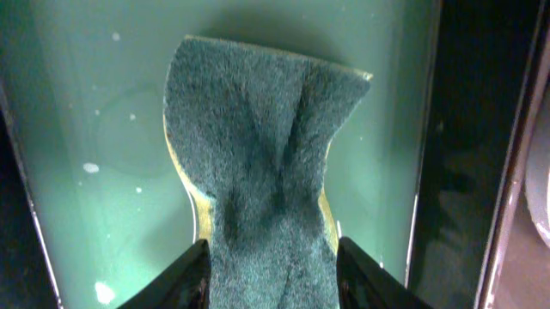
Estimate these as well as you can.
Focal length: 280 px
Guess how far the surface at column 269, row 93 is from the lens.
roughly 9.5 cm
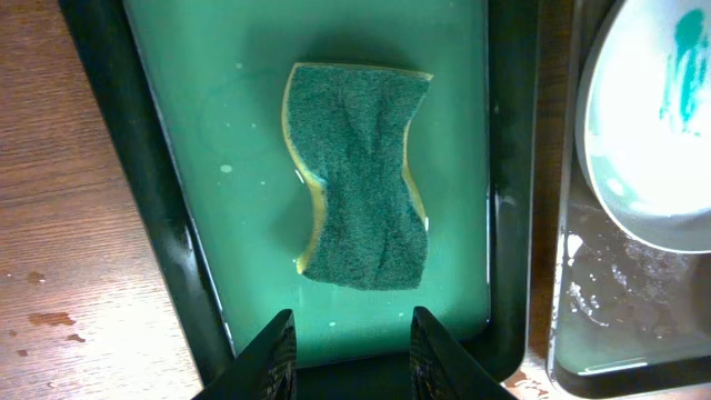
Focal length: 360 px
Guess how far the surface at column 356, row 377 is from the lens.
roughly 23.9 cm
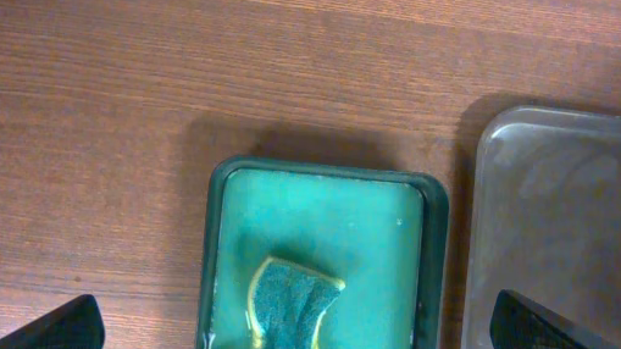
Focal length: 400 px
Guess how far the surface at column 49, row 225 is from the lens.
roughly 32.6 cm
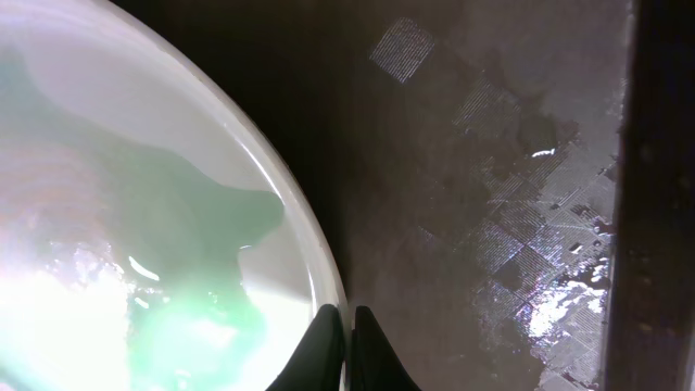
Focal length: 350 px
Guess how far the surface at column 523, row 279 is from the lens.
roughly 9.7 cm
